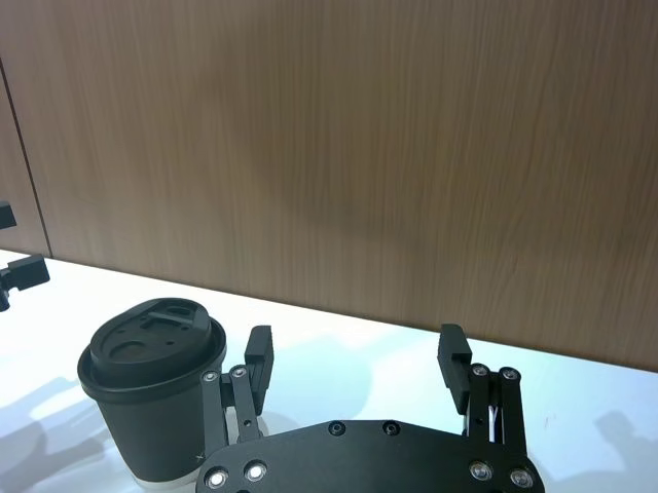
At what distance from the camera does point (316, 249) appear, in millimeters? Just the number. 465
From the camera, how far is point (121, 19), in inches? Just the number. 17.1
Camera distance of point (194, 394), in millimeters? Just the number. 241
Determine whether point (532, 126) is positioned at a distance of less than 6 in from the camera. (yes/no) no
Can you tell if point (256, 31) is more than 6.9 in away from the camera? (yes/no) yes
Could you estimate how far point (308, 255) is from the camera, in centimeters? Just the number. 47.2
